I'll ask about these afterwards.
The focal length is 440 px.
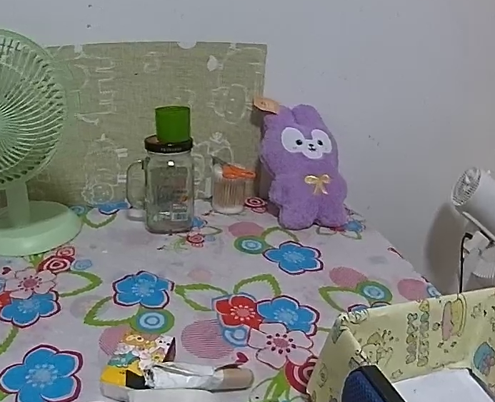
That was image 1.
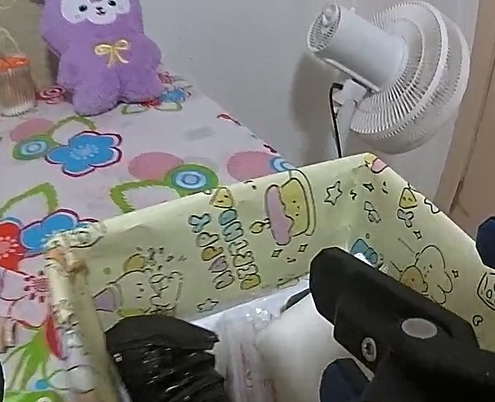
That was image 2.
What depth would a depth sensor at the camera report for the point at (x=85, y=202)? 370 mm
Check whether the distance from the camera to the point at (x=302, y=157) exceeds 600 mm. Yes
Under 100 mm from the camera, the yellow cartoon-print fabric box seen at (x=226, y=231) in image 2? No
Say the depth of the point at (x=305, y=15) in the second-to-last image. 736 mm
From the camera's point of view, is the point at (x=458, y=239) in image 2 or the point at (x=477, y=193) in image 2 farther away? The point at (x=477, y=193) in image 2
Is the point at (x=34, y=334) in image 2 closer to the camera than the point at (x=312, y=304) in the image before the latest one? Yes
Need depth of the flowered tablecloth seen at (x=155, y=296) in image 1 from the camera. 502 mm
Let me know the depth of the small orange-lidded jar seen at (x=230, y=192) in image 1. 730 mm
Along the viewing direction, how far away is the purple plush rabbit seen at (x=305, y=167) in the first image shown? 705 mm
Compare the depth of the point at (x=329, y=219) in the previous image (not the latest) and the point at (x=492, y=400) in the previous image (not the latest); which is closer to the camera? The point at (x=492, y=400) in the previous image (not the latest)
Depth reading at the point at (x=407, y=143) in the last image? 707 mm
